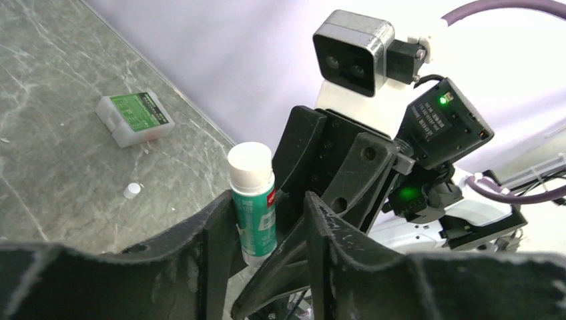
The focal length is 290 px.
* **camera range to the glue stick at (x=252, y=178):** 115 mm
* **the glue stick horizontal offset from tool tip:** left by 6 mm
